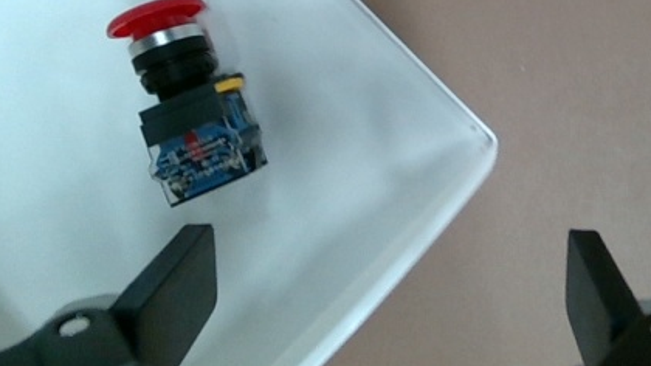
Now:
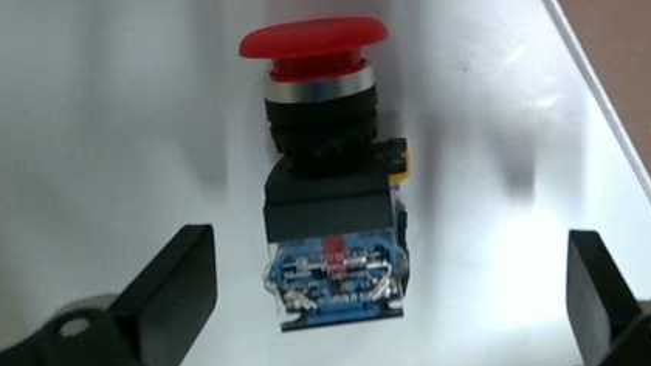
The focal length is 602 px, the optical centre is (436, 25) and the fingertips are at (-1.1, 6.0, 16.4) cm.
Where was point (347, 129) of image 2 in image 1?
[184, 61]
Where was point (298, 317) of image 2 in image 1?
[181, 196]
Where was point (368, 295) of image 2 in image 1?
[220, 167]
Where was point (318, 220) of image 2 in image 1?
[175, 124]
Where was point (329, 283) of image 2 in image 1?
[193, 164]
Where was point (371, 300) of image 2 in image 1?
[223, 170]
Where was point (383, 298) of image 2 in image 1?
[231, 167]
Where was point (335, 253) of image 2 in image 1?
[192, 143]
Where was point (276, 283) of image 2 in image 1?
[159, 173]
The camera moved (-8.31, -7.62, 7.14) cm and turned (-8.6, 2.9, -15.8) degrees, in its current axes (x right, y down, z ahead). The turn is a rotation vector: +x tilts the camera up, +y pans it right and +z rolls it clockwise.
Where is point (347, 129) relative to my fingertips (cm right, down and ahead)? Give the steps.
Same point in image 1: (184, 61)
Lens distortion: small
With the camera's turn undone = (184, 61) rotated by (8.6, -2.9, 15.8) degrees = (157, -106)
Shift in y = -106 - 129 = -235 px
Pixels from centre = -106 - 25 = -131 px
Depth = (focal length * move down - pixels from centre * move ahead) / shift = (602 * (-7.62) - (-131) * 7.14) / (-235) = (-4587.24 - (-935.34)) / (-235) = -3651.9 / (-235) = 15.5 cm
Right of the camera = (x - centre x) * depth / focal length = (347 - 436) * 15.5 / 602 = -2.3 cm
Down from the camera = (y - centre y) * depth / focal length = (129 - 25) * 15.5 / 602 = 2.7 cm
Offset = (right, down, depth) - fingertips = (-2.3, 2.7, 15.5) - (-1.1, 6.0, 16.4) = (-1.2, -3.3, -0.9) cm
Between the fingers? no
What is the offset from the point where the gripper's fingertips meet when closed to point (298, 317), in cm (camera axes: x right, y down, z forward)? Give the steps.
Same point in image 1: (181, 196)
Lens distortion: small
With the camera's turn undone = (181, 196) rotated by (8.6, -2.9, 15.8) degrees = (126, 26)
Shift in y = 26 - 317 = -291 px
Pixels from centre = 26 - 25 = 1 px
Depth = (focal length * move down - pixels from centre * move ahead) / shift = (602 * (-7.62) - 1 * 7.14) / (-291) = (-4587.24 - 7.14) / (-291) = -4594.38 / (-291) = 15.8 cm
Right of the camera = (x - centre x) * depth / focal length = (298 - 436) * 15.8 / 602 = -3.6 cm
Down from the camera = (y - centre y) * depth / focal length = (317 - 25) * 15.8 / 602 = 7.7 cm
Offset = (right, down, depth) - fingertips = (-3.6, 7.7, 15.8) - (-1.1, 6.0, 16.4) = (-2.5, 1.7, -0.6) cm
Between the fingers? maybe
